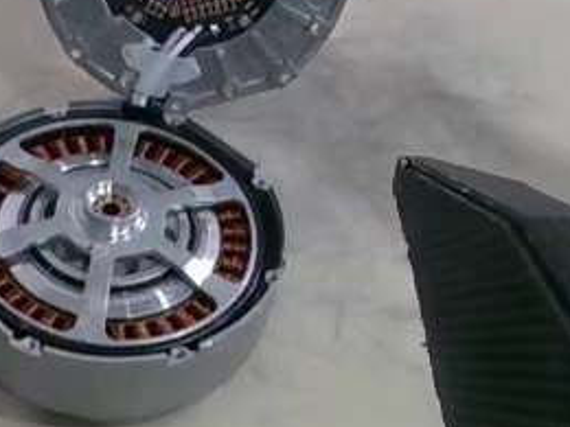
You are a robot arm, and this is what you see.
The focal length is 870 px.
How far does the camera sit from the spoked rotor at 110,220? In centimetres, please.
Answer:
22.1
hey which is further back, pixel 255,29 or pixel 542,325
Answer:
pixel 255,29
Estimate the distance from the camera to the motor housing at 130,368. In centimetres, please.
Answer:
20.1
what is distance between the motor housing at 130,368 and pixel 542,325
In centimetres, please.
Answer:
13.8
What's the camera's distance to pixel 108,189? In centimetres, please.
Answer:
22.8
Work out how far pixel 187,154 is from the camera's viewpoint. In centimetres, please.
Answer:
24.0
